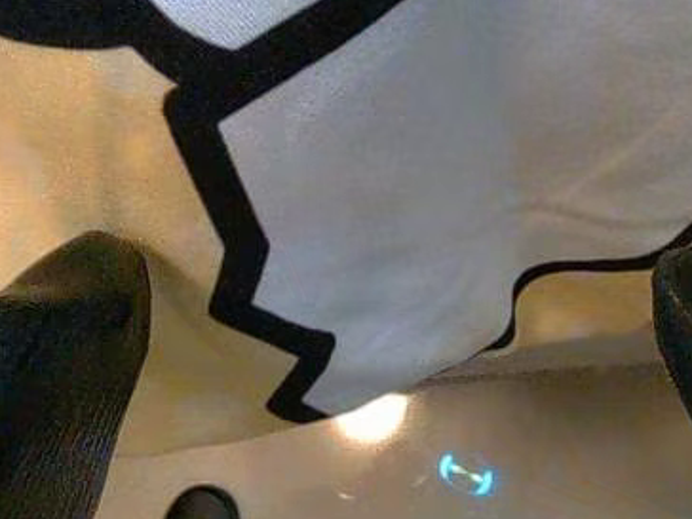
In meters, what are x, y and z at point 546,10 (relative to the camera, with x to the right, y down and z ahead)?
(0.025, -0.031, 0.095)

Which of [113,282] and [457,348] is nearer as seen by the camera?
[113,282]

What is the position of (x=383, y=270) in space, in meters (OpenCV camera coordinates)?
(0.006, 0.002, 0.117)

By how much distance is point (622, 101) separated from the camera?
0.353 feet

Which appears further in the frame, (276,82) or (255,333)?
(255,333)

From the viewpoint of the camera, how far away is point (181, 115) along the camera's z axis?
9.4 centimetres

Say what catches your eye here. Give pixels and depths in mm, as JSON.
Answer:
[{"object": "white-and-black printed cloth", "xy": [461, 37], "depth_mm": 93}]

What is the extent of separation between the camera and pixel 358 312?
12.3 cm

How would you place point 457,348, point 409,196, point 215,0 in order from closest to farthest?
point 215,0 → point 409,196 → point 457,348

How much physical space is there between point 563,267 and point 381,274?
0.045 metres

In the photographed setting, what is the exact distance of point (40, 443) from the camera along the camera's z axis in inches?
2.73

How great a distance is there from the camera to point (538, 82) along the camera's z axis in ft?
0.340

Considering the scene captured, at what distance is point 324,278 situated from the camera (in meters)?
0.115

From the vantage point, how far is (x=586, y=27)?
9.7 centimetres

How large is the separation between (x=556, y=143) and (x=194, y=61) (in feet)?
0.183

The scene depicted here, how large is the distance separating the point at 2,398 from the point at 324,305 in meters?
0.060

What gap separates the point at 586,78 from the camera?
0.340 ft

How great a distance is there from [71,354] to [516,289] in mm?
89
